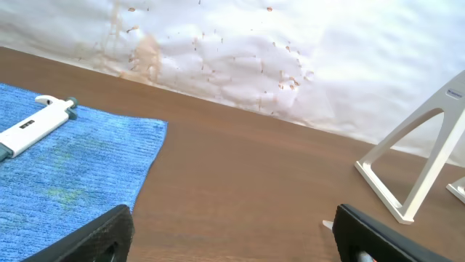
### How far is the blue cloth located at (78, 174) displaced sideways from the gripper fingers?
left 19.7 cm

### After a 31 cm push forward along its pointing axis, is the end effector still shy of the blue cloth? Answer yes or no.
no

